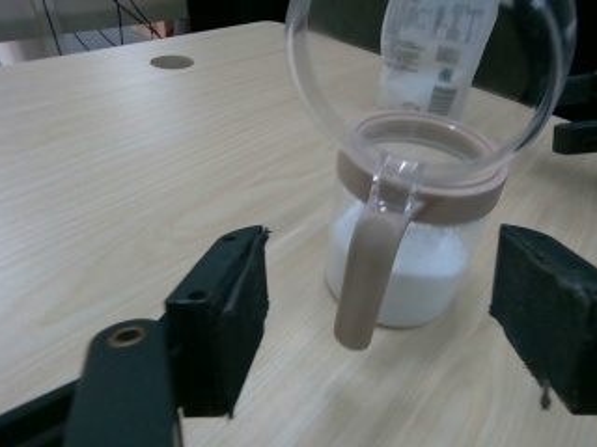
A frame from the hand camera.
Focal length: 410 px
camera to the brown handle @ (366,280) distance pls
Tell me briefly. From where the picture was taken, the brown handle @ (366,280) is about 15.2 cm away.
Tell me how wide the brown handle @ (366,280) is. Tell me briefly. The width of the brown handle @ (366,280) is 1.6 cm.
